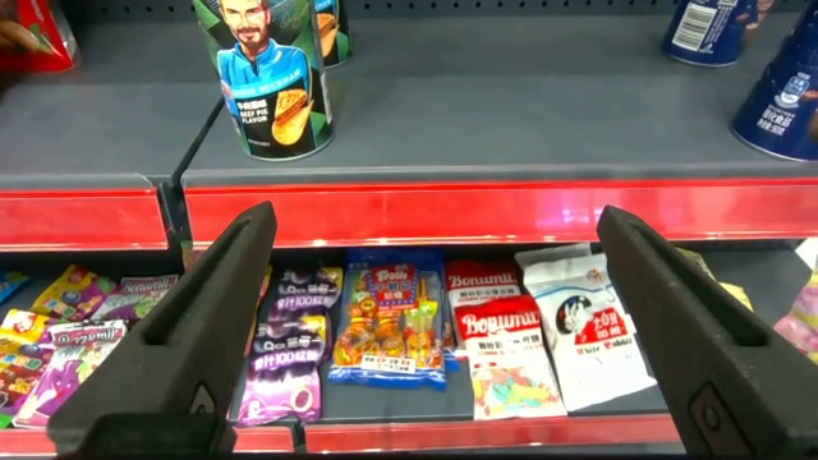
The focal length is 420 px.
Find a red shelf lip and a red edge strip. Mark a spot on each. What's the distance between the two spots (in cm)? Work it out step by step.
Red shelf lip: at (532, 211), depth ~ 26.5 cm
Red edge strip: at (55, 219), depth ~ 27.3 cm
Gap in the image plane ~ 31.0 cm
Depth gap = 27.3 - 26.5 = 0.8 cm
Straight-line distance = sqrt(gap in the image plane**2 + depth gap**2) = sqrt(31.0**2 + 0.8**2) = 31.0 cm
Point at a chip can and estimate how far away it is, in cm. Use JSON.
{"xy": [260, 31], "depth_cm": 22.0}
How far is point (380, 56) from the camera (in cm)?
39.9
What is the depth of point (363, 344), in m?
0.60
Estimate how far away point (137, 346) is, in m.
0.08
